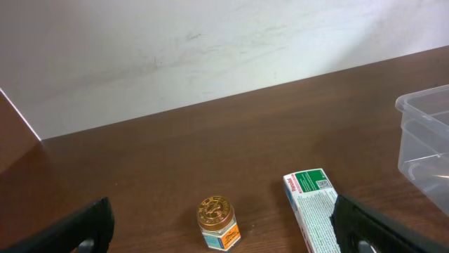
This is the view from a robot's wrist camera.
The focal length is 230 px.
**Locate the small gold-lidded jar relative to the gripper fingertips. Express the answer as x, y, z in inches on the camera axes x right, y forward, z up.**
(-0.3, 5.4, -2.5)

